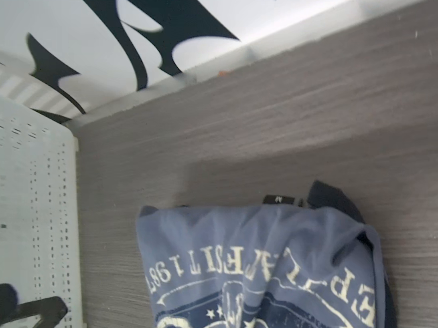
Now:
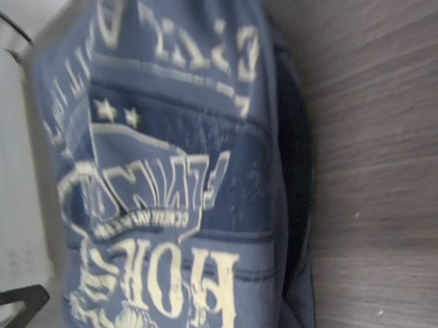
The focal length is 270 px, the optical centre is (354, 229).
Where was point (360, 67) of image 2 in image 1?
[433, 252]
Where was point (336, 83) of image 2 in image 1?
[411, 257]
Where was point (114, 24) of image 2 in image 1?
moved
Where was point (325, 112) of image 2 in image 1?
[400, 276]
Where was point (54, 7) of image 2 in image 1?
[119, 97]
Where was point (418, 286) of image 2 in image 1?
out of view
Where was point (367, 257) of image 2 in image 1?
out of view
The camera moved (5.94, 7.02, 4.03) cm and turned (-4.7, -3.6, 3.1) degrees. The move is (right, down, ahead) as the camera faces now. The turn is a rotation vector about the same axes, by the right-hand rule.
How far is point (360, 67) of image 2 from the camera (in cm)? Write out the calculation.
Same point in image 1: (433, 252)
Lens distortion: small, but non-square pixels can throw off triangulation
Estimated depth ≈ 13.1 cm
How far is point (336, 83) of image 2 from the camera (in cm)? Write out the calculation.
Same point in image 1: (411, 257)
Lens distortion: small, but non-square pixels can throw off triangulation
Estimated depth ≈ 13.8 cm
